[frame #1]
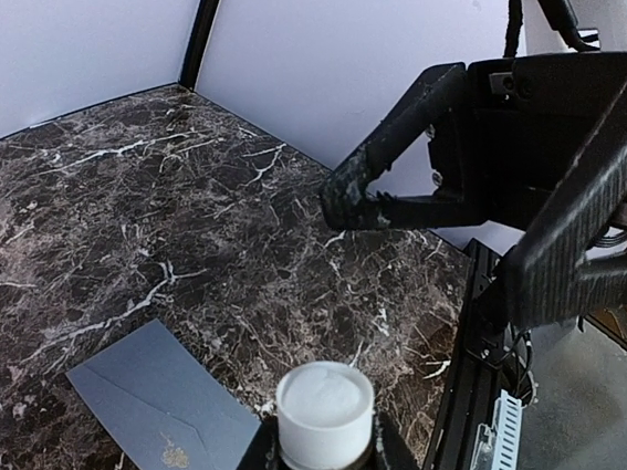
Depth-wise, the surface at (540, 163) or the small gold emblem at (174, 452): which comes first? The surface at (540, 163), it seems.
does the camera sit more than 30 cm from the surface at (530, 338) yes
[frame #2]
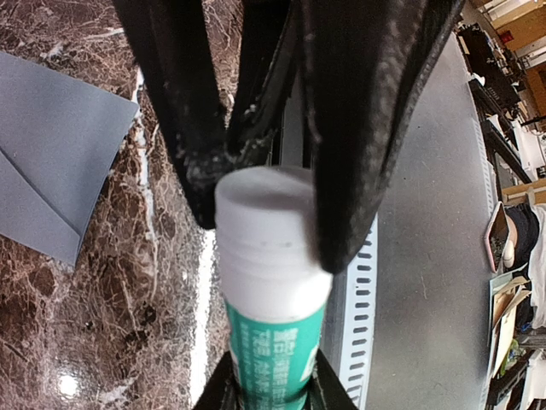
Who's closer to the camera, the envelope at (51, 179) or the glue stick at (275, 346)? The glue stick, it seems.
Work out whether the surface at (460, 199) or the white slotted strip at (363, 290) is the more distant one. I'd go with the surface at (460, 199).
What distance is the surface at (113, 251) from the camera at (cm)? About 15.3 cm from the camera.
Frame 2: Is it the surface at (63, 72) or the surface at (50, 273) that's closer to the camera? The surface at (50, 273), it seems.
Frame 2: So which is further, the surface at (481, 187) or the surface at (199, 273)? The surface at (481, 187) is the farther one.
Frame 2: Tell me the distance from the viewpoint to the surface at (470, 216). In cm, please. 37.1 cm, roughly.
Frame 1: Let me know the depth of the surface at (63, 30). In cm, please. 45.2 cm, roughly.
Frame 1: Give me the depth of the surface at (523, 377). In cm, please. That's 46.3 cm.
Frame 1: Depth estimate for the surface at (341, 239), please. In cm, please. Approximately 55.3 cm.
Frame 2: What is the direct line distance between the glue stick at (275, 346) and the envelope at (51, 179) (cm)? 15.8 cm or so.
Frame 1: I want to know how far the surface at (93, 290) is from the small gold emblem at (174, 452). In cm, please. Around 18.3 cm, point to point.
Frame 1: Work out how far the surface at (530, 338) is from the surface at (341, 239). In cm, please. Roughly 33.6 cm.
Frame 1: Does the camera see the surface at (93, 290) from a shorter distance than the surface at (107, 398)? no
